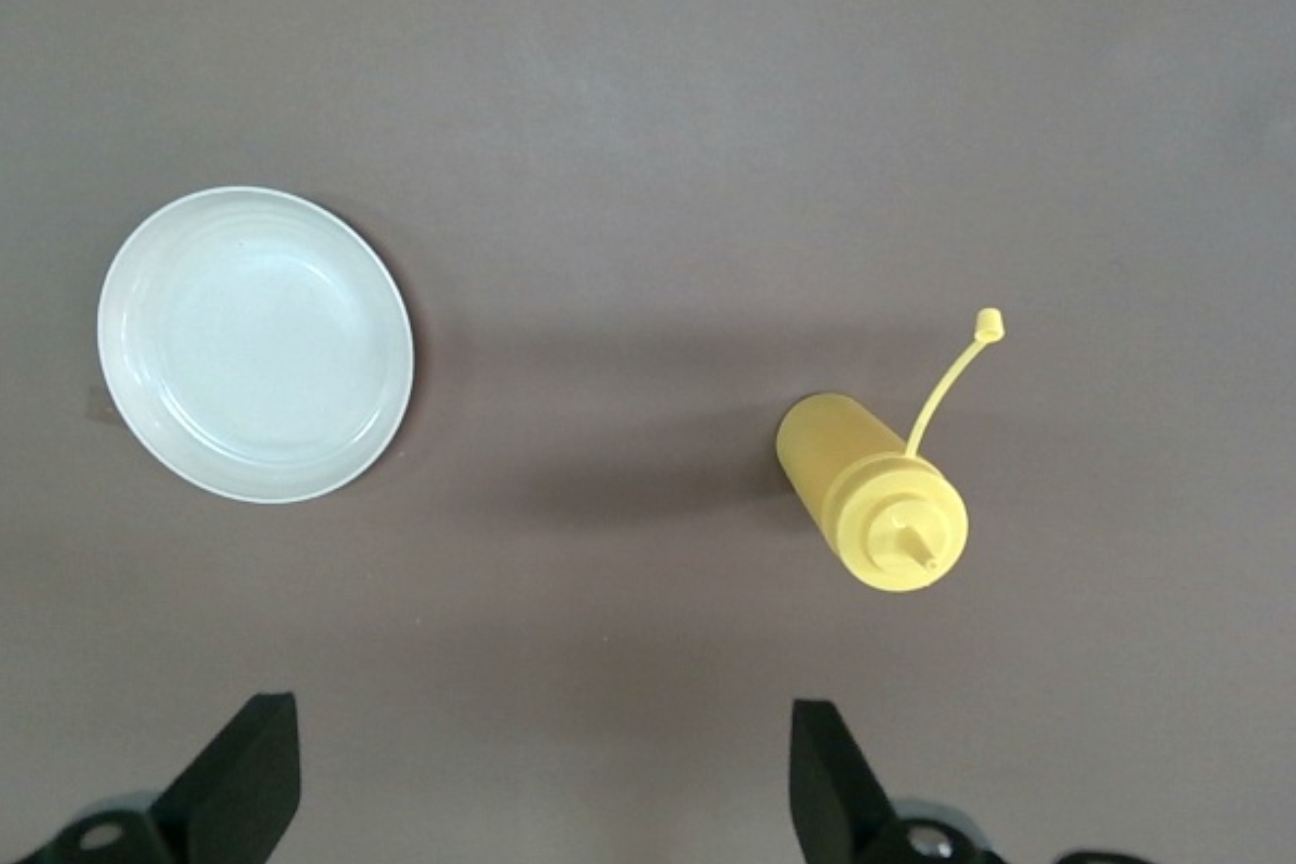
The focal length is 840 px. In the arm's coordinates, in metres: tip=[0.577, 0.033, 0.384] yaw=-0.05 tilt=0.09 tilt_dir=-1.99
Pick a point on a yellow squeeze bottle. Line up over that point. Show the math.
Yellow squeeze bottle: pixel (884, 506)
Where the gripper would land: (604, 384)
Gap right in the image: about 0.133 m
Gap up in the image: about -0.028 m
Image right, in the arm's axes = (cos(yaw), sin(yaw)) = (cos(-0.05), sin(-0.05)) = (0.999, -0.050)
Image up, in the arm's axes = (-sin(yaw), cos(yaw)) = (0.050, 0.999)
Move = gap right * image right + gap up * image up = 0.133 * (0.999, -0.050) + (-0.028) * (0.050, 0.999) = (0.131, -0.035) m
Target = tip + move = (0.577, 0.033) + (0.131, -0.035) = (0.708, -0.002) m
Distance to move = sqrt(0.131^2 + (-0.035)^2) = 0.136 m
Lined up before moving (within 0.02 m)? 0.136 >= 0.02, so no
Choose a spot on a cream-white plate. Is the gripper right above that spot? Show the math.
Cream-white plate: pixel (257, 339)
Where the gripper would land: (604, 384)
Gap right in the image: about -0.221 m
Gap up in the image: about 0.031 m
Image right, in the arm's axes = (cos(yaw), sin(yaw)) = (cos(-0.05), sin(-0.05)) = (0.999, -0.050)
Image up, in the arm's axes = (-sin(yaw), cos(yaw)) = (0.050, 0.999)
Move = gap right * image right + gap up * image up = -0.221 * (0.999, -0.050) + 0.031 * (0.050, 0.999) = (-0.219, 0.042) m
Target = tip + move = (0.577, 0.033) + (-0.219, 0.042) = (0.358, 0.075) m
Distance to move = sqrt((-0.219)^2 + 0.042^2) = 0.223 m
Lined up (within 0.02 m)? 0.223 >= 0.02, so no
